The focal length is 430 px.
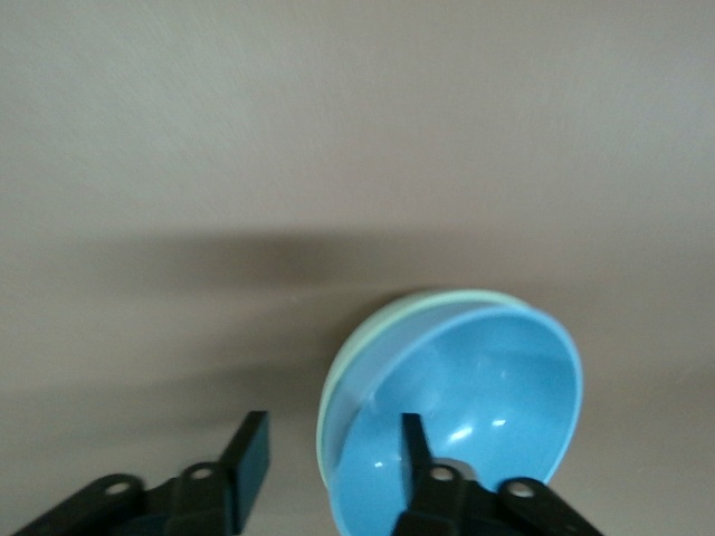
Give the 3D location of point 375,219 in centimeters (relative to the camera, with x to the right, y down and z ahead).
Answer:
(0.8, -2.9, 23.4)

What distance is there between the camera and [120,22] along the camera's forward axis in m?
0.185

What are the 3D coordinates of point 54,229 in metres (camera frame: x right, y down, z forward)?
(-0.140, -0.020, 0.196)

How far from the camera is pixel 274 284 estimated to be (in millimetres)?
228

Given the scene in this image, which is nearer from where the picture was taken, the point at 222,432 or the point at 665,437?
the point at 222,432

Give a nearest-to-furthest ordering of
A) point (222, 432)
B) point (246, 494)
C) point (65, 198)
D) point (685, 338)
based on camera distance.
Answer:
point (246, 494) → point (65, 198) → point (222, 432) → point (685, 338)

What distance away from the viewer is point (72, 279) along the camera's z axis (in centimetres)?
20.2

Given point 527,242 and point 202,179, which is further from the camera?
point 527,242

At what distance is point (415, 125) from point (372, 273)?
0.268 feet

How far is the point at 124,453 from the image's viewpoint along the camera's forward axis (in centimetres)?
22.7

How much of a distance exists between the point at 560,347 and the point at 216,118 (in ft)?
0.653

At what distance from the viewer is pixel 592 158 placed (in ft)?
0.850

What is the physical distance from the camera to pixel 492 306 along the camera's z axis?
204mm

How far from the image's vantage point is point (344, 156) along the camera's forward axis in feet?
0.729

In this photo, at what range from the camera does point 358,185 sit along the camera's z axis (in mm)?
227

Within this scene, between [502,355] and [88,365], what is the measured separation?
0.210 meters

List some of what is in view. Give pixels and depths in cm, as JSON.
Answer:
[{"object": "blue bowl", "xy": [480, 391], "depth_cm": 24.2}, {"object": "green bowl", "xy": [447, 298], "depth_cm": 22.1}]

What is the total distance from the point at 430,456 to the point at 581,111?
22.1cm
